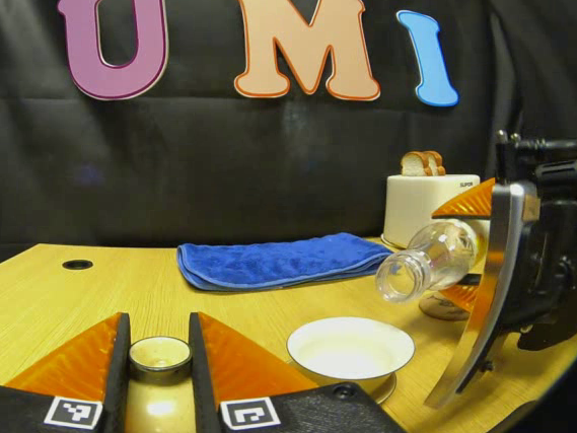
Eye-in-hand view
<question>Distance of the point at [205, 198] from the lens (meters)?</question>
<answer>0.643 m</answer>
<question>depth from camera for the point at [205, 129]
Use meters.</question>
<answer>0.599 m</answer>
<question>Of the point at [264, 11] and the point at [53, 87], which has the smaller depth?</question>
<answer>The point at [53, 87]</answer>
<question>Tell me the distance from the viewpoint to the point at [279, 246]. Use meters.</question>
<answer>0.568 m</answer>
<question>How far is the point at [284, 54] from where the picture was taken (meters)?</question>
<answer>0.591 m</answer>
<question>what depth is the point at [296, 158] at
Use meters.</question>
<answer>0.670 m</answer>
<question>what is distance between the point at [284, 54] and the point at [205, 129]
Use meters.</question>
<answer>0.245 m</answer>
